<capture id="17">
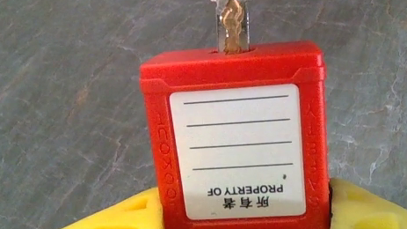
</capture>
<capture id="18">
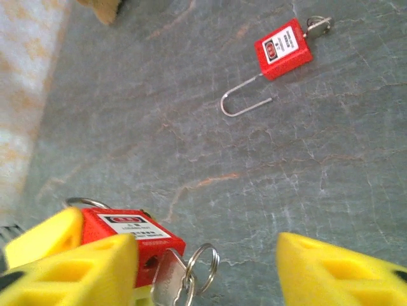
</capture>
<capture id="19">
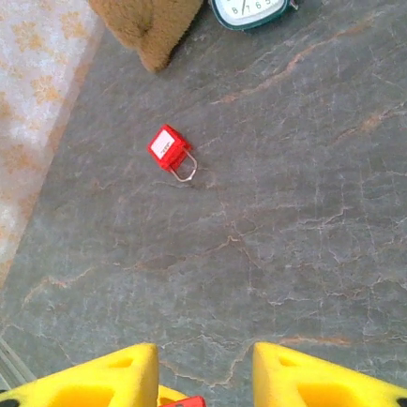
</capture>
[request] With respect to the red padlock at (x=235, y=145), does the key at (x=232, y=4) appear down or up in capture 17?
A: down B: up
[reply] B: up
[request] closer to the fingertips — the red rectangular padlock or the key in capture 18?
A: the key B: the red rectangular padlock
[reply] A: the key
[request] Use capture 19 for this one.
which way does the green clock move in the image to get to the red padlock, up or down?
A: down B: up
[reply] A: down
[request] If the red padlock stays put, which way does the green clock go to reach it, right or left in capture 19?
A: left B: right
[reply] A: left
